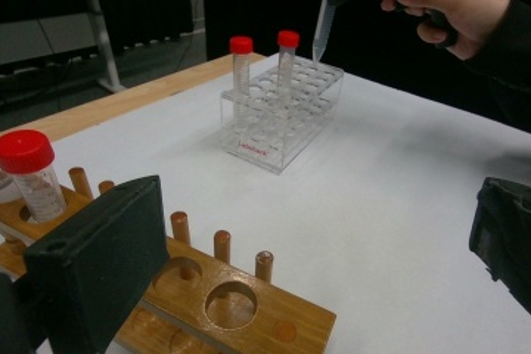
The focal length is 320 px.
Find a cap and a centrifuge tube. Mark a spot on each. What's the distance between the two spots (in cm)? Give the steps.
Cap: pixel (288, 37), depth ≈ 32.7 cm
Centrifuge tube: pixel (21, 149), depth ≈ 14.2 cm
Offset in the image plane ≈ 17.7 cm
Depth offset = 32.7 − 14.2 = 18.5 cm
Total distance = √(offset in the image plane² + depth offset²) = √(17.7² + 18.5²) = 25.6 cm
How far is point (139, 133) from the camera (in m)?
0.389
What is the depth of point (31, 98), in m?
1.584
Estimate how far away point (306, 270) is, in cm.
26.3
